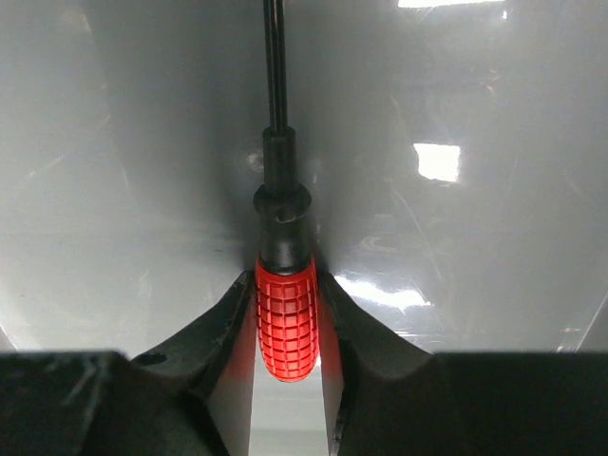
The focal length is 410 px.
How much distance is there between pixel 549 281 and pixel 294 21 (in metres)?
0.125

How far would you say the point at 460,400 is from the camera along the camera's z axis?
3.3cm

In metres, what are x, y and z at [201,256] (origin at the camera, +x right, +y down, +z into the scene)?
(-0.036, 0.010, 0.146)

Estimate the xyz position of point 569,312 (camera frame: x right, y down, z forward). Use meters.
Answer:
(0.102, 0.032, 0.158)

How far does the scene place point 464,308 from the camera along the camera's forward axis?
0.157 metres

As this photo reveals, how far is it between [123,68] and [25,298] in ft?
0.360

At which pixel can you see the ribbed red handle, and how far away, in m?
(287, 323), 0.137 m

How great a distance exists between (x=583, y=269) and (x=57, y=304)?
0.201m

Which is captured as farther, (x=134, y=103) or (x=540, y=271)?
(x=540, y=271)

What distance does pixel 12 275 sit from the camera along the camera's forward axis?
15.4cm

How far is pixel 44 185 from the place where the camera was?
5.13 inches

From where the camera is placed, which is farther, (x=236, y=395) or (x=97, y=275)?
(x=97, y=275)

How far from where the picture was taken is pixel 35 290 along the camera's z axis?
0.158 m

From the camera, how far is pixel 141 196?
131 millimetres

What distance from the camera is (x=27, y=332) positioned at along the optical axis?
174 millimetres

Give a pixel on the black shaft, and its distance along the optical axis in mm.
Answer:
(275, 66), 101 mm

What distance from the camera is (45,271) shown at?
15.2 cm

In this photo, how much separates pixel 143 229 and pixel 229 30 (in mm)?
72
